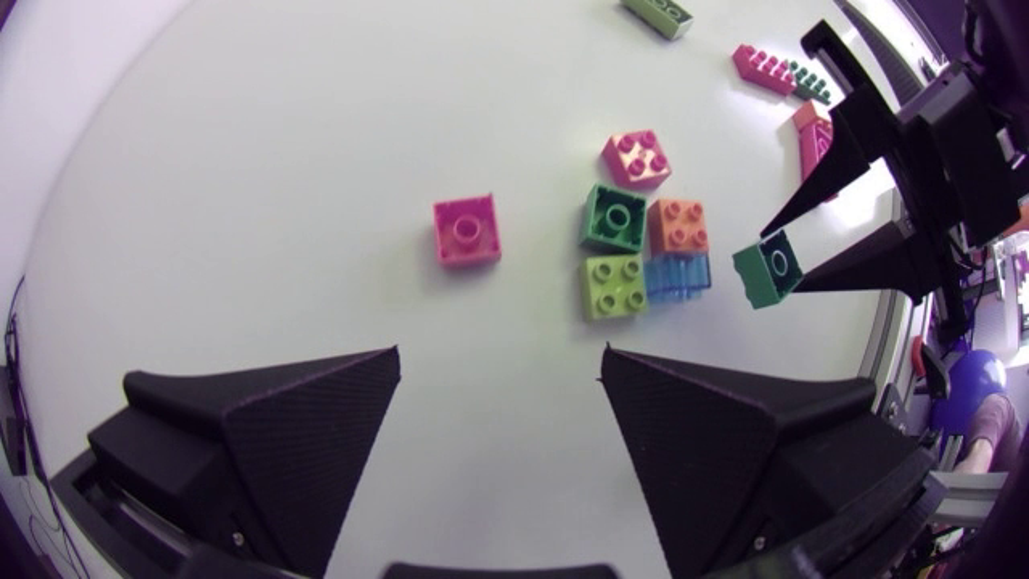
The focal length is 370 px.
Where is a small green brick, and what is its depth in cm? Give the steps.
Location: (608, 272)
Edge pixels: (608, 256), (617, 315)
Size in pixels = √((617 - 608)² + (315 - 256)²) = 60 px
Actual size ≈ 3.0 cm
Depth = focal length × actual size / size in pixels = 370 × 3.0 / 60 = 18.5 cm
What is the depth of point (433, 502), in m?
0.170
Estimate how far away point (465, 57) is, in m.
0.234
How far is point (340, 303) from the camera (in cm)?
19.3
